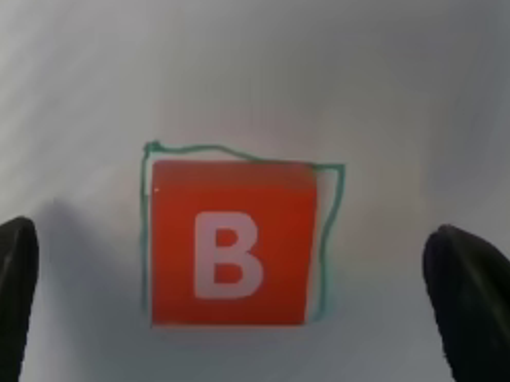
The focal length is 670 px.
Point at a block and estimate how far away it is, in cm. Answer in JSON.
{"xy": [233, 208], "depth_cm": 12.1}
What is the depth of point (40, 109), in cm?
12.8
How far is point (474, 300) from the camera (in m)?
0.100
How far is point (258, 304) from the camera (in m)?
0.129
